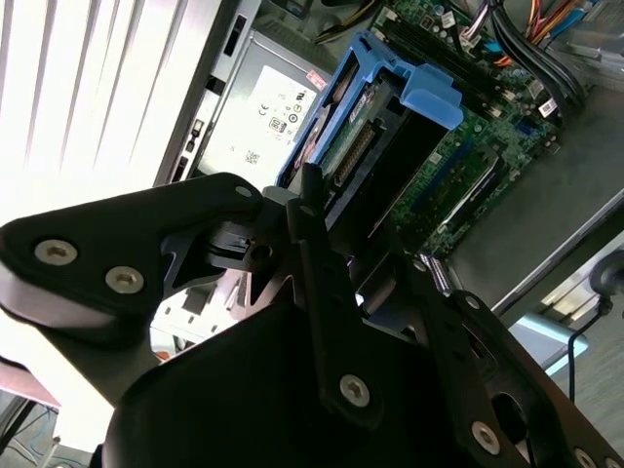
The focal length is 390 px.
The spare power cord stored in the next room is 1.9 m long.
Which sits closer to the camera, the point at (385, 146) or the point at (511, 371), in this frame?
the point at (511, 371)

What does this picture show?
It shows a black robotic gripper held over the exposed insides of a desktop computer.

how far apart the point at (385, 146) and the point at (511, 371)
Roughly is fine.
~76 millimetres

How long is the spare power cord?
The spare power cord is 1.9 m long.

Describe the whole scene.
A black gripper with silver screws reaches over an open computer case. Inside the case are a green circuit board, a blue plastic drive holder, a metal box with a white label, and several bundled wires. A bright, ridged white surface fills the upper left.

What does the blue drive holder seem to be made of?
Plastic

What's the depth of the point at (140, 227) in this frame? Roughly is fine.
~81 millimetres

